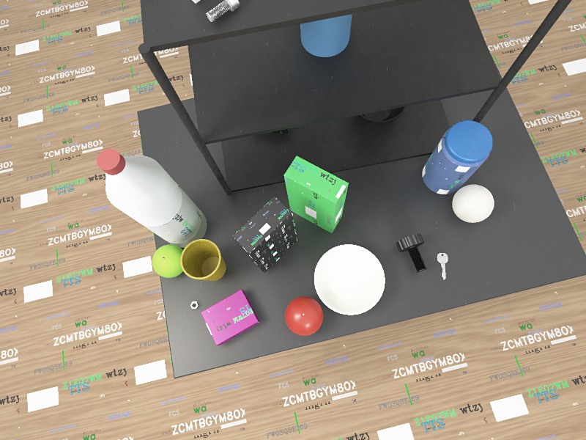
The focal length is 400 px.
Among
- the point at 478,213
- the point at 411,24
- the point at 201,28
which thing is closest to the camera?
the point at 201,28

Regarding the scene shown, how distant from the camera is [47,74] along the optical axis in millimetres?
1683

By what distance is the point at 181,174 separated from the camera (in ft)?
2.736

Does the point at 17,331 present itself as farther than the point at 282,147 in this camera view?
Yes

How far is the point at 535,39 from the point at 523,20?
1.414m

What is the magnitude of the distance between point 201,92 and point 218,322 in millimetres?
397

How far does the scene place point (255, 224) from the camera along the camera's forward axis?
23.74 inches

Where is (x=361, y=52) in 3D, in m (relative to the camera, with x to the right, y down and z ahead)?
(0.111, -0.271, 0.642)

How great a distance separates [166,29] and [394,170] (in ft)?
1.735

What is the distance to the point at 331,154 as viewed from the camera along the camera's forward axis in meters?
0.820

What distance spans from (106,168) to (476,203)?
602mm

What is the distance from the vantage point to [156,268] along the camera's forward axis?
2.388 feet

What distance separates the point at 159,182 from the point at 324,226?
0.324 metres

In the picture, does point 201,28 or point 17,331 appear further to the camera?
point 17,331

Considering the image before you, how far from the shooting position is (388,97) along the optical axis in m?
0.616

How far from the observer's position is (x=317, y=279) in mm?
724

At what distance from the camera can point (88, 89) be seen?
1.649m

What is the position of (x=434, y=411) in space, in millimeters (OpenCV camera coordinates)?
(439, 594, 1230)

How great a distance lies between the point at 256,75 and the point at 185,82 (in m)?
1.114

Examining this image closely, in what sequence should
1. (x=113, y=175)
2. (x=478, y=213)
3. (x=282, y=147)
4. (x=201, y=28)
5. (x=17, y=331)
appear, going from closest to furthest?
(x=201, y=28), (x=113, y=175), (x=478, y=213), (x=282, y=147), (x=17, y=331)

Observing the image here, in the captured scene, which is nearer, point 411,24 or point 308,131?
point 411,24

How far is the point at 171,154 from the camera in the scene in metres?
0.849

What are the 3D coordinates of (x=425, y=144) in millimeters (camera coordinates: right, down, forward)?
(272, -154, 815)
